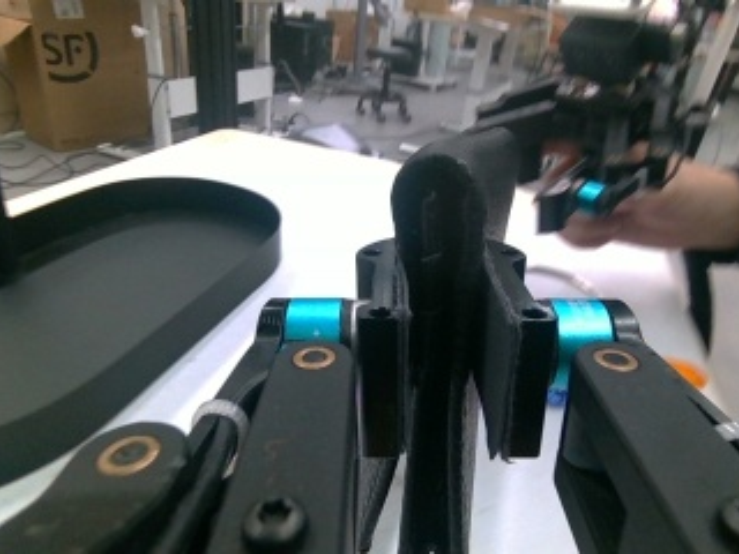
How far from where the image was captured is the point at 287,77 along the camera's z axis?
3.599m

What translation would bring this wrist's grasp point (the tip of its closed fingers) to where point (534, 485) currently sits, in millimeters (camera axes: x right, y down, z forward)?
(60, 87, 110)

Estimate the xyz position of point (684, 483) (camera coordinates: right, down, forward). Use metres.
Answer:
(0.033, 0.022, 0.050)

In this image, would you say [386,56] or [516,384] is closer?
[516,384]

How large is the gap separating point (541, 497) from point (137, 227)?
34.5 cm

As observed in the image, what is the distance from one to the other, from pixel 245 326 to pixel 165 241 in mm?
129

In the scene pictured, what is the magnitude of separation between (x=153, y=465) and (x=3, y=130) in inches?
115.86

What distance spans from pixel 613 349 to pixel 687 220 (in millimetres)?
317

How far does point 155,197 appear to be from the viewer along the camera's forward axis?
418 millimetres

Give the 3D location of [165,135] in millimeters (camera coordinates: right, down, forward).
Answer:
(-849, -593, 2127)

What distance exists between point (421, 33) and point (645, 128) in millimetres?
4335

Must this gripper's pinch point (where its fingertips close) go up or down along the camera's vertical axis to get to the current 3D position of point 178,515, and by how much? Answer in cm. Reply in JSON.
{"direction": "down", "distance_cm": 1.9}

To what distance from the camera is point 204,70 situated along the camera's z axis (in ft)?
4.390

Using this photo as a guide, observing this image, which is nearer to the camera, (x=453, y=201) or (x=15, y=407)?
(x=453, y=201)

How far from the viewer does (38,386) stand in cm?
25.0

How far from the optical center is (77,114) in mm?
2279

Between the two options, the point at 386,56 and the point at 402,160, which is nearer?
the point at 402,160

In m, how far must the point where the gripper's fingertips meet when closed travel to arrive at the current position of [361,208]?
0.372

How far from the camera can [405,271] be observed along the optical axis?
9.4cm

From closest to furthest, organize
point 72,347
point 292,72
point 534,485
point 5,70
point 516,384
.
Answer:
point 516,384, point 534,485, point 72,347, point 5,70, point 292,72

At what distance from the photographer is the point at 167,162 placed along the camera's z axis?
0.540m

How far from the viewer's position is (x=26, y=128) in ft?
7.854

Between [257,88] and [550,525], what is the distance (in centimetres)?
248.9

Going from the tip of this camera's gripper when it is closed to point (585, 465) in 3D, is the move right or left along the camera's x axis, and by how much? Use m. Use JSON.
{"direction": "right", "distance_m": 0.018}

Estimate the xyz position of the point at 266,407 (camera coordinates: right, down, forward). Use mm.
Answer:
(-13, 17, 64)

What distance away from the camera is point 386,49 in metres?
3.928

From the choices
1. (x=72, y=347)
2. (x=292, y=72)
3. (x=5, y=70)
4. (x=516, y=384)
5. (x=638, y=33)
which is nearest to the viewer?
(x=516, y=384)
